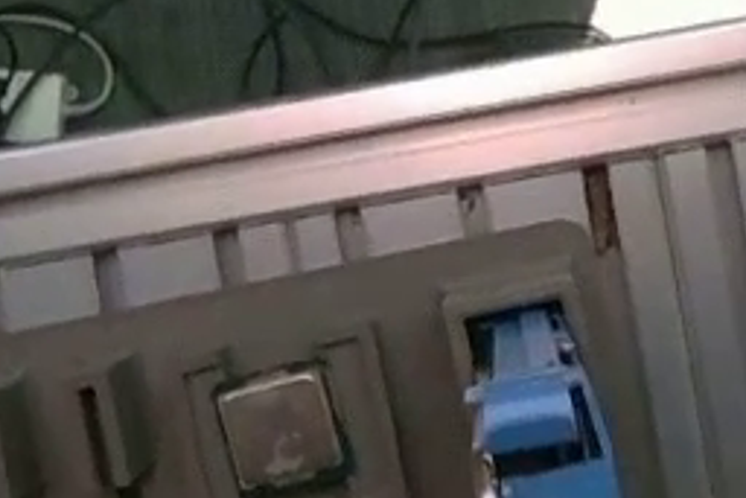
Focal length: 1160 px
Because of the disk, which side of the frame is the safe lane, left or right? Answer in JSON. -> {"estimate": "left"}
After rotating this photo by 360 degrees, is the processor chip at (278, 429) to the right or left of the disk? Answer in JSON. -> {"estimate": "left"}
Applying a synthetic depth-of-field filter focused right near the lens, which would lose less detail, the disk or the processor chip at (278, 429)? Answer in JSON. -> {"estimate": "the disk"}
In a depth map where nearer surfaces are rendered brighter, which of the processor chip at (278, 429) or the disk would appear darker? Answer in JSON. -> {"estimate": "the processor chip"}
